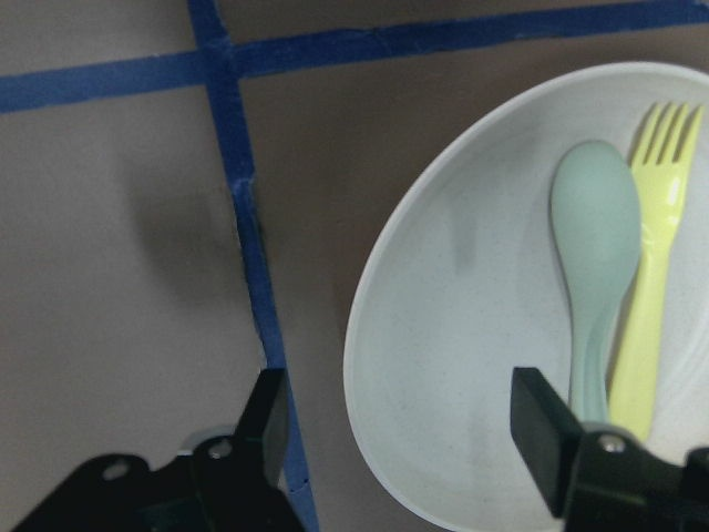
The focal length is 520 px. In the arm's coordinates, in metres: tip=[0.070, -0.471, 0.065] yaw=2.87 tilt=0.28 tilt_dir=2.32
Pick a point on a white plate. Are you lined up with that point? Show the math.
White plate: at (461, 304)
Where the gripper would land: (372, 334)
Error right in the image ~ 0.040 m
Error up in the image ~ 0.003 m
Image right, in the arm's axes = (cos(yaw), sin(yaw)) = (cos(2.87), sin(2.87)) = (-0.963, 0.268)
Image up, in the arm's axes = (-sin(yaw), cos(yaw)) = (-0.268, -0.963)
Move = error right * image right + error up * image up = 0.040 * (-0.963, 0.268) + 0.003 * (-0.268, -0.963) = (-0.039, 0.008) m
Target = tip + move = (0.070, -0.471) + (-0.039, 0.008) = (0.031, -0.463) m
Length of the move = sqrt((-0.039)**2 + 0.008**2) = 0.040 m
Lined up (within 0.02 m)? 0.040 >= 0.02, so no
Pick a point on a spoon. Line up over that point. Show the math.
Spoon: at (594, 194)
Where the gripper would land: (372, 334)
Error right in the image ~ 0.086 m
Error up in the image ~ 0.048 m
Image right, in the arm's axes = (cos(yaw), sin(yaw)) = (cos(2.87), sin(2.87)) = (-0.963, 0.268)
Image up, in the arm's axes = (-sin(yaw), cos(yaw)) = (-0.268, -0.963)
Move = error right * image right + error up * image up = 0.086 * (-0.963, 0.268) + 0.048 * (-0.268, -0.963) = (-0.096, -0.023) m
Target = tip + move = (0.070, -0.471) + (-0.096, -0.023) = (-0.026, -0.494) m
Length of the move = sqrt((-0.096)**2 + (-0.023)**2) = 0.099 m
Lined up to begin with (within 0.02 m)? 0.099 >= 0.02, so no
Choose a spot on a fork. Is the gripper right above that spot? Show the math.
Fork: at (663, 155)
Where the gripper would land: (372, 334)
Error right in the image ~ 0.116 m
Error up in the image ~ 0.060 m
Image right, in the arm's axes = (cos(yaw), sin(yaw)) = (cos(2.87), sin(2.87)) = (-0.963, 0.268)
Image up, in the arm's axes = (-sin(yaw), cos(yaw)) = (-0.268, -0.963)
Move = error right * image right + error up * image up = 0.116 * (-0.963, 0.268) + 0.060 * (-0.268, -0.963) = (-0.128, -0.027) m
Target = tip + move = (0.070, -0.471) + (-0.128, -0.027) = (-0.058, -0.498) m
Length of the move = sqrt((-0.128)**2 + (-0.027)**2) = 0.131 m
Lined up (within 0.02 m)? 0.131 >= 0.02, so no
